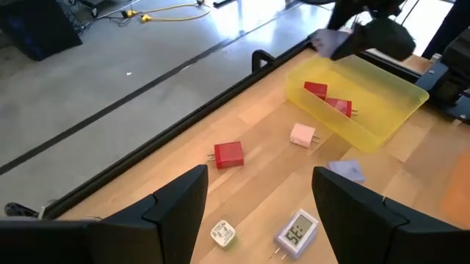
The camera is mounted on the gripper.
For a loop over y counting down from height-1 in top-left-origin pixel coordinates, which is reached first, the pink block at (x=302, y=133) or the red plug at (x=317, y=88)? Format: JSON
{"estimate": "the pink block"}
Cutting away the image from the top down, is the pink block at (x=302, y=133) gone before the red plug? Format: JSON
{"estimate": "no"}
